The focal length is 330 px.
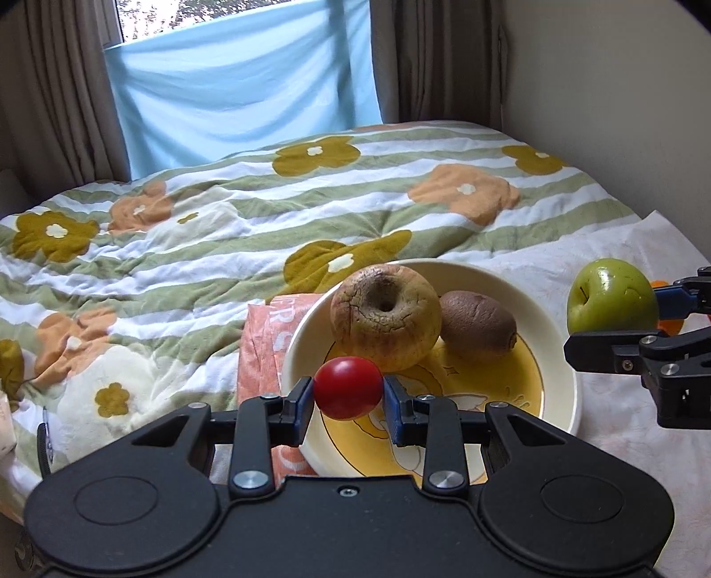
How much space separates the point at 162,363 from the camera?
50.5 cm

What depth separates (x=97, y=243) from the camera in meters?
0.75

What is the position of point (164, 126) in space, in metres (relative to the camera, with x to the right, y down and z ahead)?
(-0.783, -0.777, 1.089)

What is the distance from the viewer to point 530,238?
0.64 metres

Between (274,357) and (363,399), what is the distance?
0.13 metres

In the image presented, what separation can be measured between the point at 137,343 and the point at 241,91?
1.12 meters

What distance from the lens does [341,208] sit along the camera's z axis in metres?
0.74

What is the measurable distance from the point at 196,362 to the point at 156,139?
1181 mm

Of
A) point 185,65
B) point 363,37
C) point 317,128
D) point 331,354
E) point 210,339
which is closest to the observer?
point 331,354

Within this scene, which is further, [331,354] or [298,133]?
[298,133]

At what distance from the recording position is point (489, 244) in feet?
2.08

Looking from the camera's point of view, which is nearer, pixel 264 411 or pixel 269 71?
pixel 264 411

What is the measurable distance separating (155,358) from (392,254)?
472 mm

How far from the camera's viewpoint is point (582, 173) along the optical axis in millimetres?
745

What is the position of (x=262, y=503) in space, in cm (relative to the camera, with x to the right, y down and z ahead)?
(-1.7, 3.8, 5.5)

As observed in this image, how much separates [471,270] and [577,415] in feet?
0.47

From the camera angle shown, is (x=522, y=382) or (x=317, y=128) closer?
(x=522, y=382)

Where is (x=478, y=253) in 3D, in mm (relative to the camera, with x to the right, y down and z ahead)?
(254, -109, 607)

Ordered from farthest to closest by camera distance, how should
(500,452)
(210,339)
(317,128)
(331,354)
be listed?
(317,128)
(210,339)
(331,354)
(500,452)

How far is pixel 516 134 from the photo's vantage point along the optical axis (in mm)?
1180

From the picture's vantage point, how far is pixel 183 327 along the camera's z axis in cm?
55.2

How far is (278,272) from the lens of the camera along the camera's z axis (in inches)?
24.81

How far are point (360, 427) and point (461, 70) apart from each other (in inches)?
59.36
